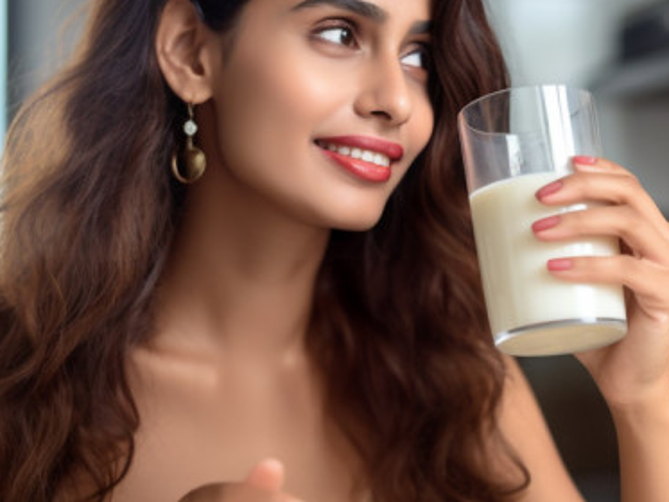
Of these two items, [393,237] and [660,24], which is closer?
[393,237]

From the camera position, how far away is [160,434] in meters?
1.40

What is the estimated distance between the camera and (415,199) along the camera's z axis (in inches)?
58.9

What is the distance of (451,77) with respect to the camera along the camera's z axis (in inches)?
53.5

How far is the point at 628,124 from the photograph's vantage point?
2.88 meters

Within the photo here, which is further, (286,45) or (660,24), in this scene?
(660,24)

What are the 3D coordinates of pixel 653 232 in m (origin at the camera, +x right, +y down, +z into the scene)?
(0.23, -0.01, 1.04)

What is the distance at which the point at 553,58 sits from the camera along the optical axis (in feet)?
9.90

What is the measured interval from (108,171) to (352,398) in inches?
13.2

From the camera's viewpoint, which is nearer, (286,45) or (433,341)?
(286,45)

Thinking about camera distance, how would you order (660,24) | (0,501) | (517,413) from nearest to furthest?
(0,501)
(517,413)
(660,24)

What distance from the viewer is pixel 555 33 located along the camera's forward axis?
9.88 feet

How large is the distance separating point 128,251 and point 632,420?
1.64ft

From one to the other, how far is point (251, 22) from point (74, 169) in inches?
9.0

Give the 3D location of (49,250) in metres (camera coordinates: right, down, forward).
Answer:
(-0.26, 0.00, 1.37)

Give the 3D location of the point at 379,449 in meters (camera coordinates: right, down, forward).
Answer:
(0.04, 0.20, 1.47)

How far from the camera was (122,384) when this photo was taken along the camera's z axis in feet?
4.51

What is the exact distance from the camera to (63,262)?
4.47ft

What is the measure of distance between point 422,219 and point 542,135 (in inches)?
18.7

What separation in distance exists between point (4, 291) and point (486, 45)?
1.66 feet

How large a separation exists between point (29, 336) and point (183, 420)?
178 mm

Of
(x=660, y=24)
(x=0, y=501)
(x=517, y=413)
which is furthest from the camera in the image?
(x=660, y=24)

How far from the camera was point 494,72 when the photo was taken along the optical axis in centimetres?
139
